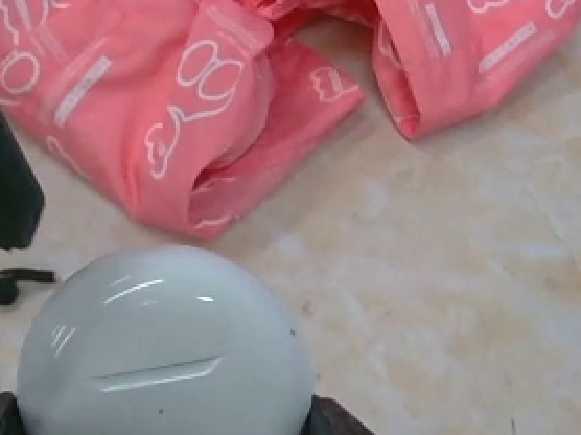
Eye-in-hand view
camera-to-spot at (437, 199) minus camera-to-closed round white charging case @ (164, 390)? Use m. Return JSON. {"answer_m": 0.317}
camera-to-spot at (343, 126) minus camera-to-spot at (458, 329)? Use m. Return JSON. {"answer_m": 0.068}
Need the closer of the spot at (517, 57) and the spot at (220, 348) to the camera. Return JSON. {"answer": "spot at (220, 348)"}
